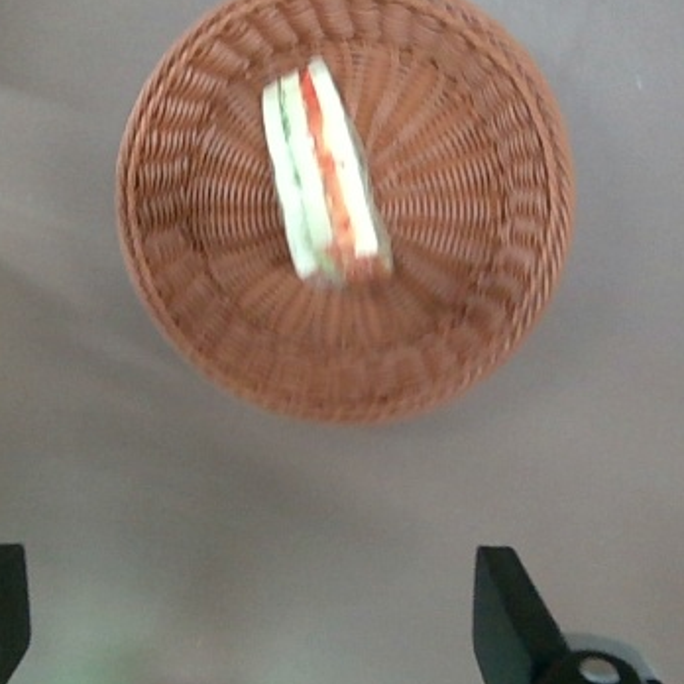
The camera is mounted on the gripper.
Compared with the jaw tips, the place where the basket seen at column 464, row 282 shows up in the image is higher.
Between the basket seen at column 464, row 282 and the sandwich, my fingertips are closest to the sandwich.
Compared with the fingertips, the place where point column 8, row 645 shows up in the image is lower.
